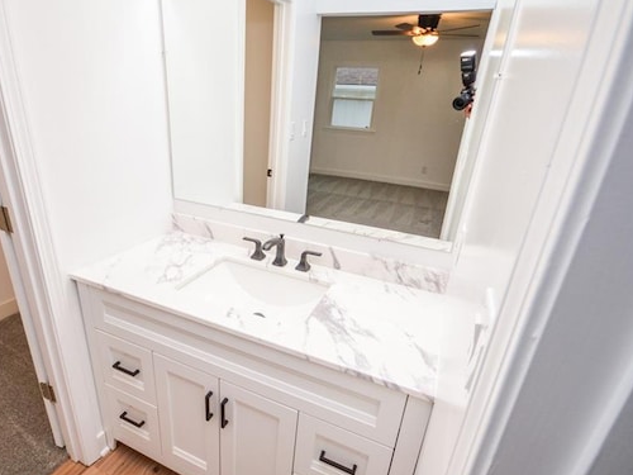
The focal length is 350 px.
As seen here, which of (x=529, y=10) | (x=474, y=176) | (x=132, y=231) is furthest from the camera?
(x=132, y=231)

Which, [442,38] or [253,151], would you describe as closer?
[442,38]

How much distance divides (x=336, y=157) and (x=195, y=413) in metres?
1.08

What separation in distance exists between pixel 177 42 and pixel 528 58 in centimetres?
136

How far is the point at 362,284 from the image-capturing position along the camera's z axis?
127cm

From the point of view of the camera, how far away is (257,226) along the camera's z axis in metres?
1.48

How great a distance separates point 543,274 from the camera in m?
0.29

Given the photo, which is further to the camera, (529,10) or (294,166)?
(294,166)

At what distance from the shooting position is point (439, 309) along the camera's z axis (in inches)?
44.7

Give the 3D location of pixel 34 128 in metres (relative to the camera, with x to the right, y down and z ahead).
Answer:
(-0.80, -0.31, 0.93)

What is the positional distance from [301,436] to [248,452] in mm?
246

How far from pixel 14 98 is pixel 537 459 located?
1258 millimetres

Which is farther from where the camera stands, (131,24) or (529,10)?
(131,24)

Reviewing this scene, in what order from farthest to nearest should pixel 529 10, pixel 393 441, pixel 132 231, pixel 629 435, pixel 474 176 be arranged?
pixel 132 231 → pixel 474 176 → pixel 393 441 → pixel 529 10 → pixel 629 435

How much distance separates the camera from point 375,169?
4.42ft

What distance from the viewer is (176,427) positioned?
118 centimetres

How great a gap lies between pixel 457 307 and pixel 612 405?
20.2 inches

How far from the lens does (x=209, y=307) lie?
3.35 ft

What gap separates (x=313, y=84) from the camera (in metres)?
1.36

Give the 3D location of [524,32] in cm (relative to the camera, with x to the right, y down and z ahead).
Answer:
(32, -32, 59)

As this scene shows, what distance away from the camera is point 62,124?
39.8 inches

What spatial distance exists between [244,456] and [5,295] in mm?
2080

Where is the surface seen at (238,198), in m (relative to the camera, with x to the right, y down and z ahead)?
(-0.36, -0.18, 1.56)
